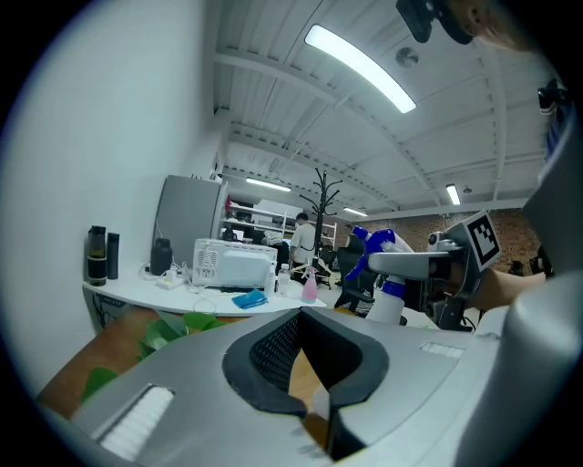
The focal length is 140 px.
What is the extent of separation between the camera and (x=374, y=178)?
9.088ft

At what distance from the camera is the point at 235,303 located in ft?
1.770

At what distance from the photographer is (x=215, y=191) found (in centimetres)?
102.6

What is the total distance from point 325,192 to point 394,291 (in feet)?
3.453

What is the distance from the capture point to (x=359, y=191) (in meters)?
3.224

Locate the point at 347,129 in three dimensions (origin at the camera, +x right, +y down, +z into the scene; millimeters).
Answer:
(802, -1543, 1646)

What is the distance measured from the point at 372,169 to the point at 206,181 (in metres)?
2.941

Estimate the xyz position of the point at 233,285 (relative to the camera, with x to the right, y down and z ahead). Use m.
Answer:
(-0.313, 0.274, 0.673)

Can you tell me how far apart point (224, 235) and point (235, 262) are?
1.890 m

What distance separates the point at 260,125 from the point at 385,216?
4.335 metres

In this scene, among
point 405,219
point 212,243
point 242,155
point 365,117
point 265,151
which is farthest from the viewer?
point 405,219

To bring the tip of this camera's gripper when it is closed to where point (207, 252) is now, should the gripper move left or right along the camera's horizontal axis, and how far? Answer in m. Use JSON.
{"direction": "left", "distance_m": 0.435}

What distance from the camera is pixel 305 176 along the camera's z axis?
10.608 feet

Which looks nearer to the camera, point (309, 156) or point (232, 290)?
point (232, 290)

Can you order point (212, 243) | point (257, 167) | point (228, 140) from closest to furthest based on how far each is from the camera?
point (212, 243)
point (228, 140)
point (257, 167)

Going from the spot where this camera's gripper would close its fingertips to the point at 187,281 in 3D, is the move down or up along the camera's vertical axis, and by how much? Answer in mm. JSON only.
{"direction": "down", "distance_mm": 196}

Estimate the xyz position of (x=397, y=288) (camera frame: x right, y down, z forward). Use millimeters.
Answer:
(136, 70, 146)

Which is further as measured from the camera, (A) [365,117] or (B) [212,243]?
(A) [365,117]

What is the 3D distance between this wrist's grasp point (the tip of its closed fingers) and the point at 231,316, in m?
0.504

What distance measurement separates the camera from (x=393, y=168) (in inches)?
88.29

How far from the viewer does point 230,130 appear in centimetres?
186.5

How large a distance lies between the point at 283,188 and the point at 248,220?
1.210 meters

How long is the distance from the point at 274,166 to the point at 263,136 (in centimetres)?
90.7

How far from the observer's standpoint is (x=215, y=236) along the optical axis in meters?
1.033

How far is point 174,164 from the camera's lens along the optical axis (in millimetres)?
918

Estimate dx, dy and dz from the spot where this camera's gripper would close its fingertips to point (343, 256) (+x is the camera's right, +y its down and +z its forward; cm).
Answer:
(45.8, 15.0, 108.9)

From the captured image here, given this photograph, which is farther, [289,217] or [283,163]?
[289,217]
